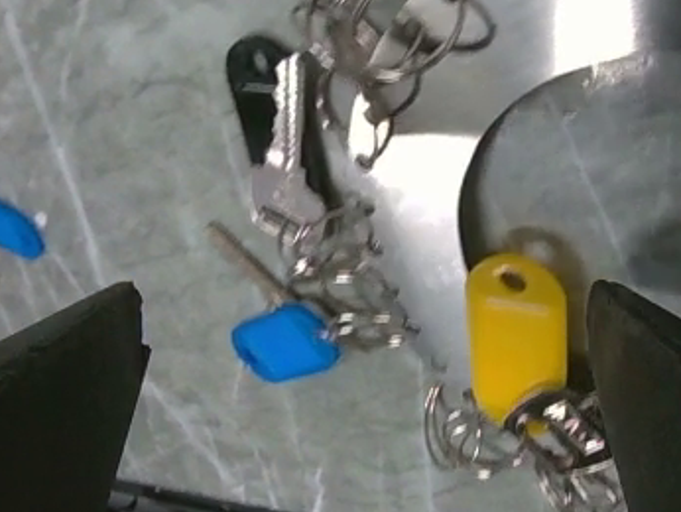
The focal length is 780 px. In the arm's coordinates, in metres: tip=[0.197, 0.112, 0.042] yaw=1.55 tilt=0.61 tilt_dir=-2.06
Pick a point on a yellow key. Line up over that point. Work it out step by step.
Yellow key: at (518, 306)
Spot straight below the gripper: (445, 216)
Offset right in the picture ≈ 0.022 m
Offset up in the picture ≈ -0.011 m
Picture right, in the arm's axes = (cos(yaw), sin(yaw)) = (cos(1.55), sin(1.55)) = (0.021, 1.000)
Picture up, in the arm's axes = (-sin(yaw), cos(yaw)) = (-1.000, 0.021)
Move = offset right * picture right + offset up * picture up = 0.022 * (0.021, 1.000) + (-0.011) * (-1.000, 0.021) = (0.011, 0.022) m
Target = tip + move = (0.197, 0.112) + (0.011, 0.022) = (0.208, 0.134) m
Length of the move = sqrt(0.011^2 + 0.022^2) = 0.025 m
Lined up before the move (within 0.02 m)? 0.025 >= 0.02, so no
